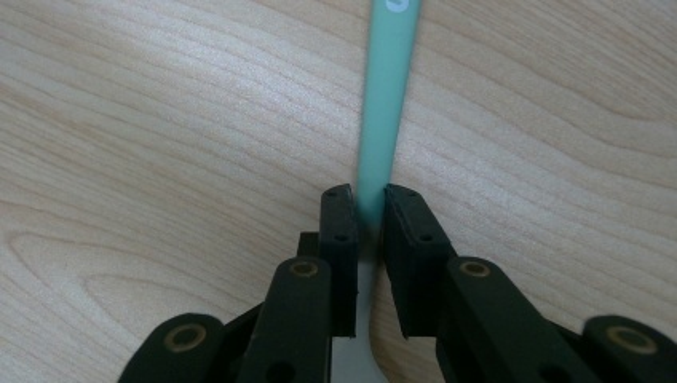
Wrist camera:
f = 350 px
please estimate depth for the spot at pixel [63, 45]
113 mm
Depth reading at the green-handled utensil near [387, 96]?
99 mm
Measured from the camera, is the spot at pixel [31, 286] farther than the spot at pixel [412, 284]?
Yes
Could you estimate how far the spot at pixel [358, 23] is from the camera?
112 mm
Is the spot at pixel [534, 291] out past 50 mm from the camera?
Yes
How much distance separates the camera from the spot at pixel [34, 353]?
114 mm
